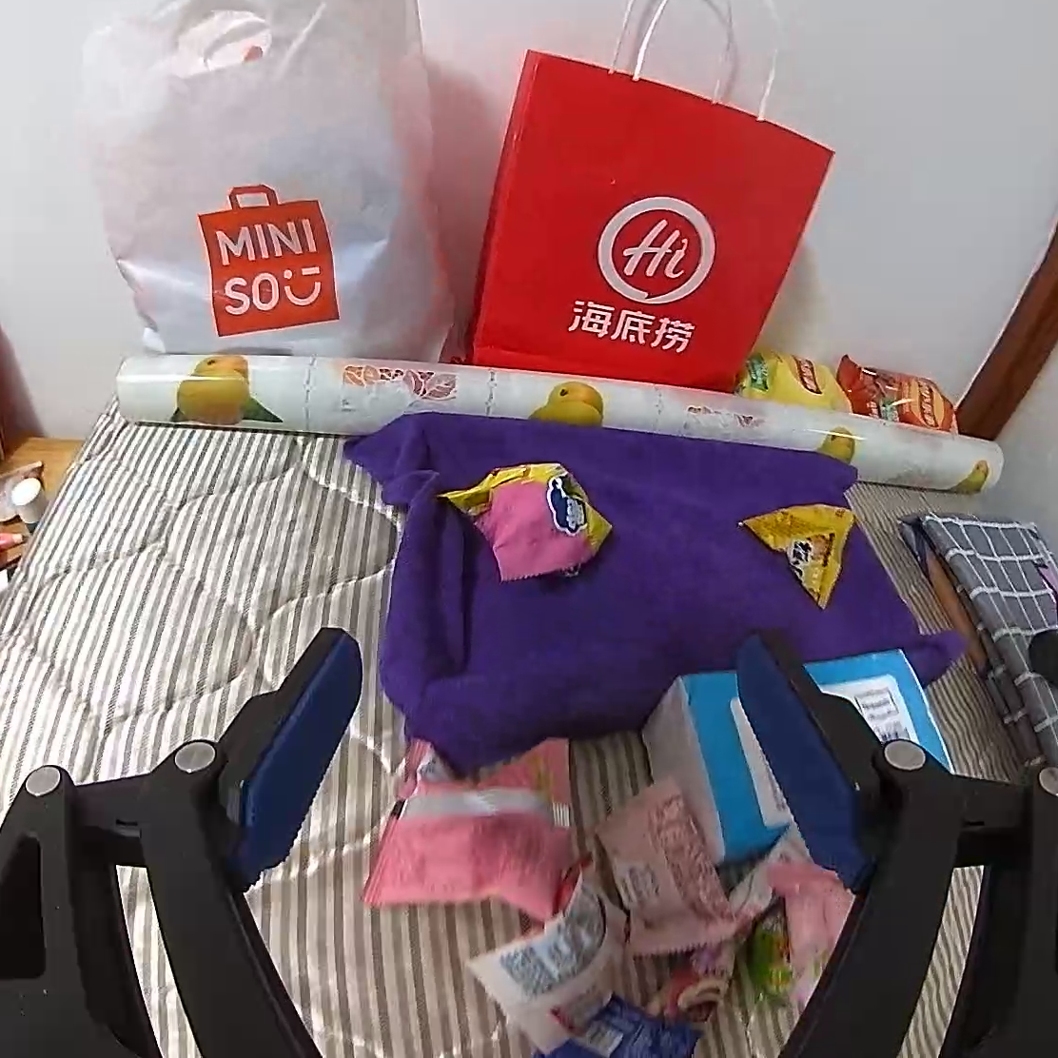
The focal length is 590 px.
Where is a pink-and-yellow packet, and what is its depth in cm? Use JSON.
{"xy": [538, 521], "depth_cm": 29.4}
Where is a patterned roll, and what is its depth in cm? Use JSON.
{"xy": [467, 398], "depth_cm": 38.4}
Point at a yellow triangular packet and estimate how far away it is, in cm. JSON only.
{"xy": [805, 545], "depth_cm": 37.4}
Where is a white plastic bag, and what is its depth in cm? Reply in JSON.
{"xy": [267, 165], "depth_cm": 27.7}
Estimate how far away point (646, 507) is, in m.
0.408
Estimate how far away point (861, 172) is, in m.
0.457
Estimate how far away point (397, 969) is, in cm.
17.0
